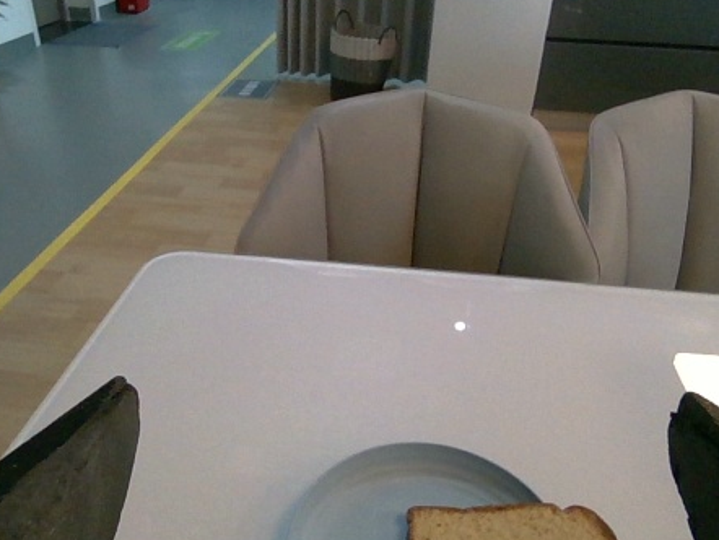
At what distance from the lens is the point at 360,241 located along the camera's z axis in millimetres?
909

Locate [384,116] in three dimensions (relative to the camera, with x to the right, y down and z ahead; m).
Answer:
(0.033, -0.202, 0.856)

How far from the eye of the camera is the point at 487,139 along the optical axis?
85.5 centimetres

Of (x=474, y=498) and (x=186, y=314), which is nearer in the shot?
(x=474, y=498)

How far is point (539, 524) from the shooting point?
0.448m

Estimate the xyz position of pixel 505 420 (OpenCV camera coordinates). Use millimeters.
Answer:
(132, 137, 594)

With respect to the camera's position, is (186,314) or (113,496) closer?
(113,496)

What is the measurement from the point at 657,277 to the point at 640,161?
6.76 inches

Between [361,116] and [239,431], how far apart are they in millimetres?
459

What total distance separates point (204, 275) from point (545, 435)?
1.518 feet

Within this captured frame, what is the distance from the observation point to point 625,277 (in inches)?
36.64

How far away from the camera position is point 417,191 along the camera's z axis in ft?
2.917

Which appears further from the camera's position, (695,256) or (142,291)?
(695,256)

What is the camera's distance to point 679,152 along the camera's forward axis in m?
0.914

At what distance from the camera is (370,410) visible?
1.968 ft

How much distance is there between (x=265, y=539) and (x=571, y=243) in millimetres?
562

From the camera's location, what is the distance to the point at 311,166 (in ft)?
2.846

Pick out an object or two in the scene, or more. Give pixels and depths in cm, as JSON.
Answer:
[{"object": "glossy white table", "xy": [231, 344], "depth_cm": 69.4}]
